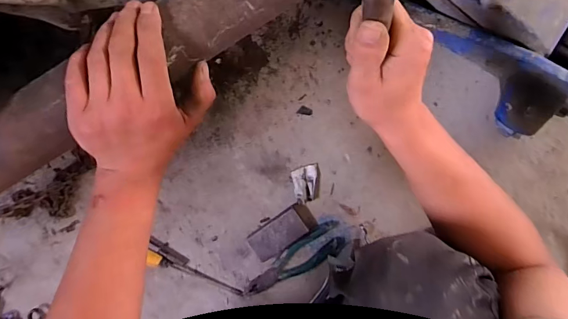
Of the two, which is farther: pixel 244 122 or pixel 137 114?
pixel 244 122

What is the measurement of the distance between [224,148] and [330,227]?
0.245 m

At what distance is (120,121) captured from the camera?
0.305 meters

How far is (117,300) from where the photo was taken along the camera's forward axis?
13.04 inches

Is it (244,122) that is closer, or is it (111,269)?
(111,269)

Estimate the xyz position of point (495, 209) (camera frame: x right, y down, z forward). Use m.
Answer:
(0.203, 0.048, 0.370)

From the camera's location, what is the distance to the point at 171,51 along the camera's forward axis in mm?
315

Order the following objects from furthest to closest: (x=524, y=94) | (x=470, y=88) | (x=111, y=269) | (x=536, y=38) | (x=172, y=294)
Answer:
1. (x=172, y=294)
2. (x=470, y=88)
3. (x=524, y=94)
4. (x=536, y=38)
5. (x=111, y=269)

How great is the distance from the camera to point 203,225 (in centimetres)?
73.4

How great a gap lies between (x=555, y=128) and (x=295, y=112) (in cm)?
45.0

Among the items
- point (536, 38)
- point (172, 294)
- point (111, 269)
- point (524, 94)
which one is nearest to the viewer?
point (111, 269)

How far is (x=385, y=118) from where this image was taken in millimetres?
326

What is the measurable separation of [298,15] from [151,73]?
1.508 feet

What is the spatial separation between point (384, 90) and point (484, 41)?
0.333 meters

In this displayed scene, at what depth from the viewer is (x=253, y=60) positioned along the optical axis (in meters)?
0.710

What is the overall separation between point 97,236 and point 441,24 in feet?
1.714

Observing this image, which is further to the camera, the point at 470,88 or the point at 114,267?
the point at 470,88

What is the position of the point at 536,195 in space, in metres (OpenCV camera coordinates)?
(0.436, 0.062, 0.667)

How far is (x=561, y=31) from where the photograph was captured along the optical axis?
53.1cm

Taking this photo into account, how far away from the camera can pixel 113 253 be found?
0.332 metres

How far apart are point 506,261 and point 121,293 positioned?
35.3 centimetres

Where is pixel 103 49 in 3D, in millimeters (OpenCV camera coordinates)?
(-136, -83, 291)

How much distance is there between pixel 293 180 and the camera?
2.337 feet
